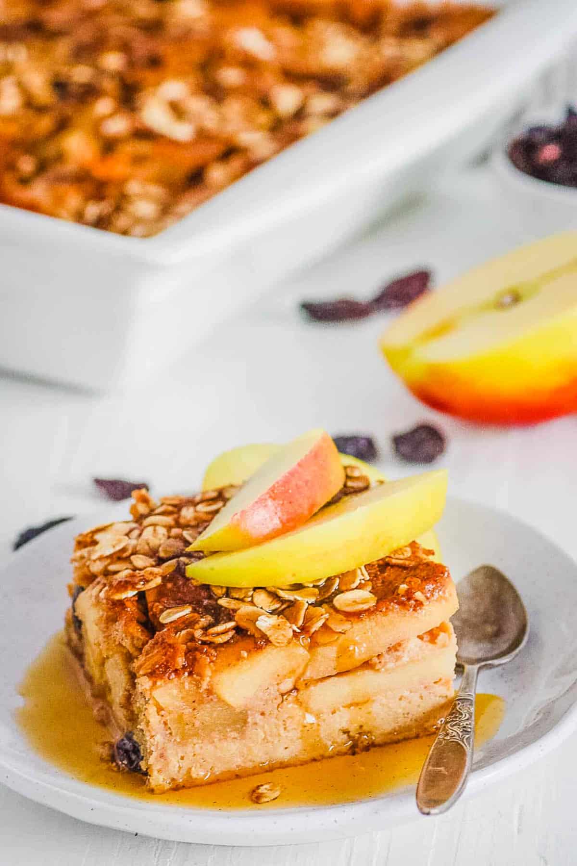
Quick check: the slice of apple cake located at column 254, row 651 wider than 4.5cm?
Yes

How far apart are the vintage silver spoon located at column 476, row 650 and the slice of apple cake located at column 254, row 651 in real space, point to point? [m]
roughly 0.066m

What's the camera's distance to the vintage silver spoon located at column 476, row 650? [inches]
Roughly 16.1in.

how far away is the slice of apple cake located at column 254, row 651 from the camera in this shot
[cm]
It's roughly 37.0cm from the lens.

